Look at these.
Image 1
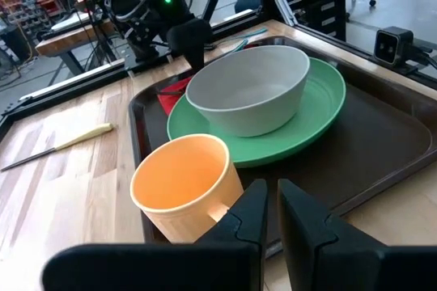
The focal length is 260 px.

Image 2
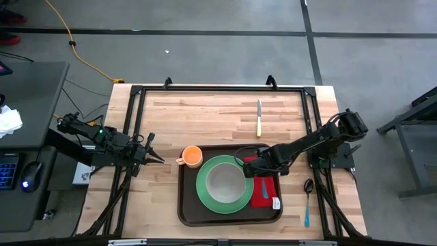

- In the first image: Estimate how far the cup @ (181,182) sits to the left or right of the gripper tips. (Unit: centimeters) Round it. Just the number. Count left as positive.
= +8
